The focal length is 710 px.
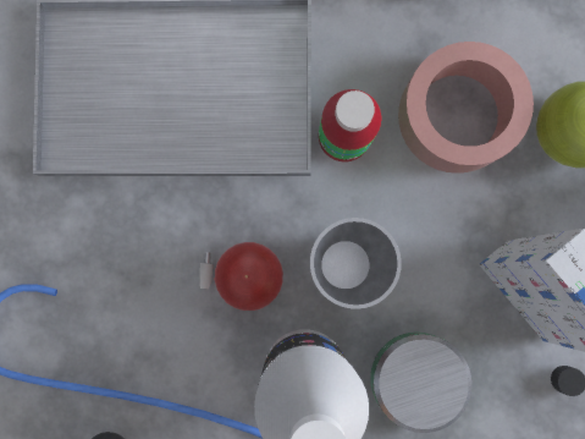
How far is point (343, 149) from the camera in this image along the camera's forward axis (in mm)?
611

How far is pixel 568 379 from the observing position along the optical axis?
25.22 inches

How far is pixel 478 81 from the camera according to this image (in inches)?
26.75

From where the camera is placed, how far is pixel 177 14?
68.0 centimetres

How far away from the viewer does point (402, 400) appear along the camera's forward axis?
0.621 metres

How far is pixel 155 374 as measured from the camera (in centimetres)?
65.6

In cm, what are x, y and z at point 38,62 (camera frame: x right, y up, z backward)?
(-23.9, 14.7, -66.2)

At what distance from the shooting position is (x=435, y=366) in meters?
0.624

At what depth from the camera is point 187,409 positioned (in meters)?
0.648

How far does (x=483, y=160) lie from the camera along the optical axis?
0.625 m
